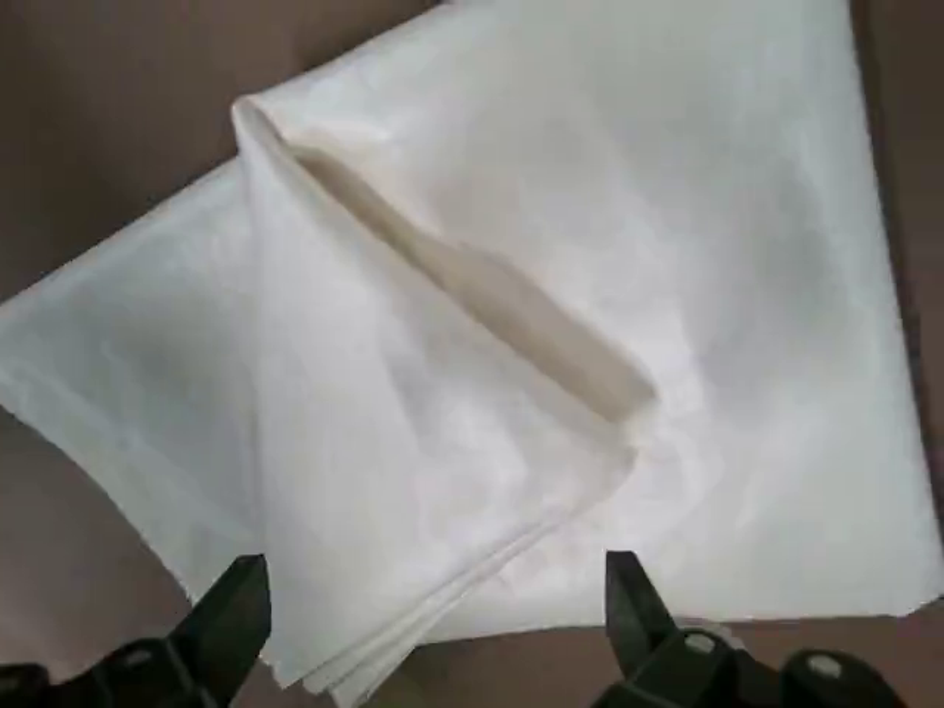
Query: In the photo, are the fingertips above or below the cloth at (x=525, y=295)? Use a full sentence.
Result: In the photo, the fingertips are below the cloth at (x=525, y=295).
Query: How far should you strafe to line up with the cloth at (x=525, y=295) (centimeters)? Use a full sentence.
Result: Lining my fingers up with the cloth at (x=525, y=295) takes a sideways move of 2.7 cm to the right.
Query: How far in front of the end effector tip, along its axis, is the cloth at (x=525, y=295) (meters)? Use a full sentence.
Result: The along-axis distance from the fingertips to the cloth at (x=525, y=295) works out to 0.055 m.
